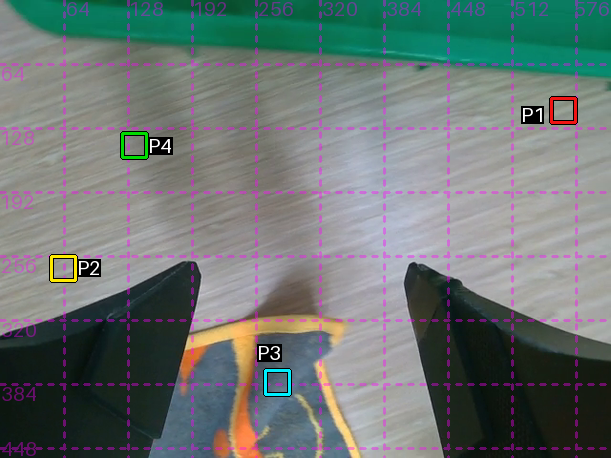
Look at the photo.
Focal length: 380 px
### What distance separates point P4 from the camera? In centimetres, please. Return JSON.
{"estimate_cm": 21.3}

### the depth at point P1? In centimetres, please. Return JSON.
{"estimate_cm": 24.1}

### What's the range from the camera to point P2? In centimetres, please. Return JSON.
{"estimate_cm": 22.5}

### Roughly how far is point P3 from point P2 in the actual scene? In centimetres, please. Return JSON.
{"estimate_cm": 15.7}

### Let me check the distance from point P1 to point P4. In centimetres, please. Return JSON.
{"estimate_cm": 27.0}

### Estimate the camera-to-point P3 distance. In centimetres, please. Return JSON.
{"estimate_cm": 26.2}

